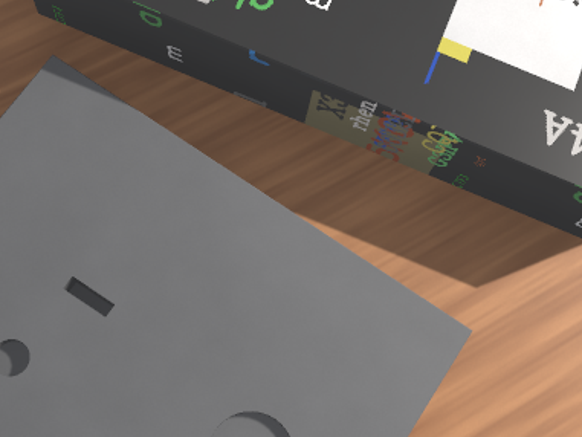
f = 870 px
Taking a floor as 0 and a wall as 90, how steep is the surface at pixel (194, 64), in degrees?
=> 90 degrees
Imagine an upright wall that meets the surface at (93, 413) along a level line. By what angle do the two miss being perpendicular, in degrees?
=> 0 degrees
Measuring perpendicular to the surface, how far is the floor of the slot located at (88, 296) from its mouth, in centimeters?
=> 1.0 cm
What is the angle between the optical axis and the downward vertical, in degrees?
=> 19 degrees
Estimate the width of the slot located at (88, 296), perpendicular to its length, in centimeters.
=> 0.6 cm
